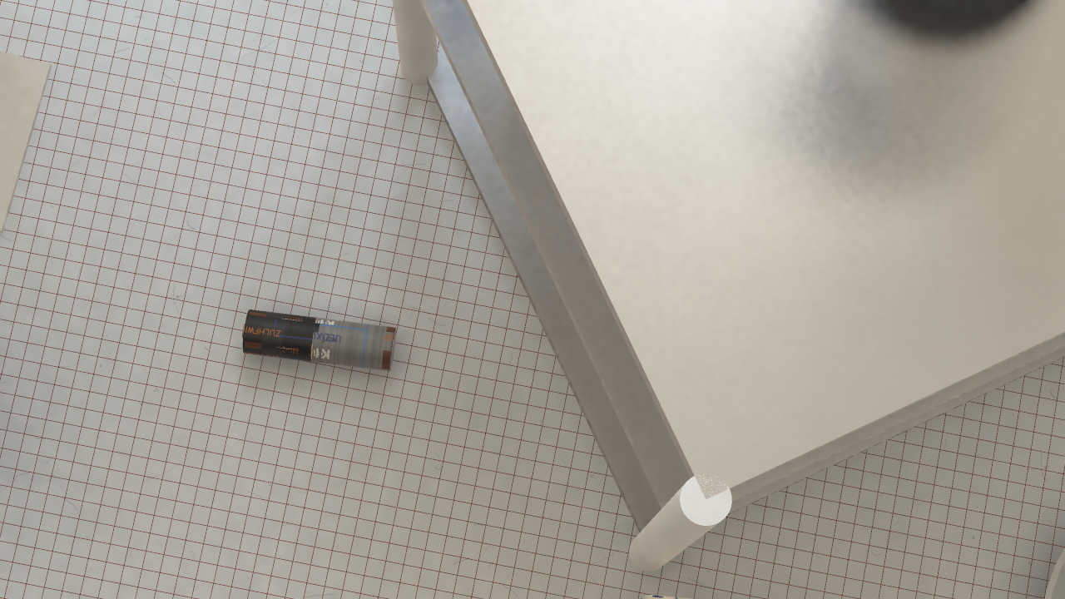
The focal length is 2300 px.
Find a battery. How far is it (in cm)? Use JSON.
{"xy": [319, 340], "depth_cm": 107.4}
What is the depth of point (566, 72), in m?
0.833
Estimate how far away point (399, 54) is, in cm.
108.4
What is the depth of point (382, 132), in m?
1.114
